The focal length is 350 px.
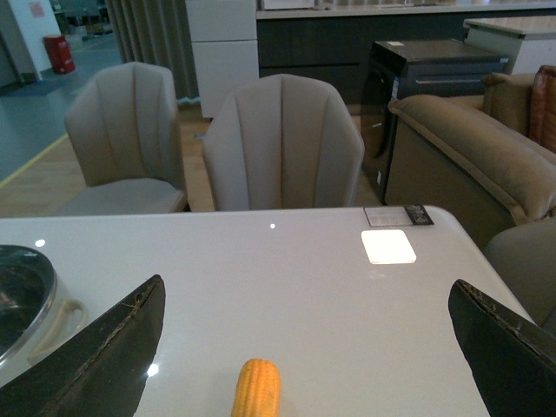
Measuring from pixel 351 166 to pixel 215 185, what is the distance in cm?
39.9

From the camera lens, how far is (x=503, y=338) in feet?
0.26

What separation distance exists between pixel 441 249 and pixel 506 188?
1.630 ft

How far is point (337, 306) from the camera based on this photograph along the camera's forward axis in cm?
55.1

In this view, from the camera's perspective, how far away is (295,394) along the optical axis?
0.42m

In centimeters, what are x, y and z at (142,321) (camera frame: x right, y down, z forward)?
(-3.3, 2.7, 8.4)

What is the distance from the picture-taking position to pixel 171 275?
24.21 inches

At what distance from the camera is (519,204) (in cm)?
95.1

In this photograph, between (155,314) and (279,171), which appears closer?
(155,314)

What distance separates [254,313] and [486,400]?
0.48 meters

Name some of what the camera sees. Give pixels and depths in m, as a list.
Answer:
- corn (258, 389): 0.365 m

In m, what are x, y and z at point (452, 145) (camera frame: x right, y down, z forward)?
(0.635, -0.246, 1.256)

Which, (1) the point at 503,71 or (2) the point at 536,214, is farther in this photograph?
(1) the point at 503,71

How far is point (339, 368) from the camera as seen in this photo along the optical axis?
45.4cm

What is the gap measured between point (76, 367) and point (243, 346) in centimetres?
45.0

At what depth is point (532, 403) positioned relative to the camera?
72 millimetres

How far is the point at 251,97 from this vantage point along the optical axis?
1.00 metres

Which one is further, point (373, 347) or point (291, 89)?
point (291, 89)
